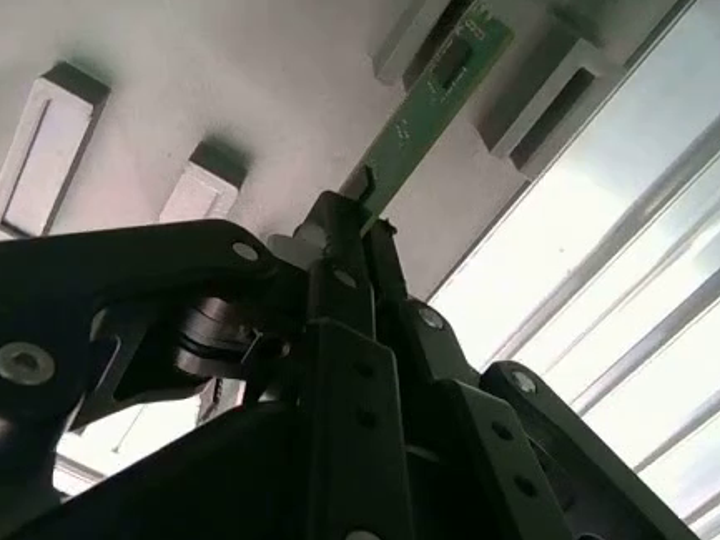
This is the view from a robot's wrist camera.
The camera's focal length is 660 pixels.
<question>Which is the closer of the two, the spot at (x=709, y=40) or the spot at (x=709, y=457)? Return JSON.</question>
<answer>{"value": "spot at (x=709, y=40)"}</answer>
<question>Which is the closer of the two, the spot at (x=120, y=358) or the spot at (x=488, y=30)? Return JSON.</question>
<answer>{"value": "spot at (x=120, y=358)"}</answer>
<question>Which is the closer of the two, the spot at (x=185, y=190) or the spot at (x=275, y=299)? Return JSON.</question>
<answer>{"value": "spot at (x=275, y=299)"}</answer>
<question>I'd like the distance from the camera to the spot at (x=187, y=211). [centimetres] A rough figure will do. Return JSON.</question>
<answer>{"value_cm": 20}</answer>
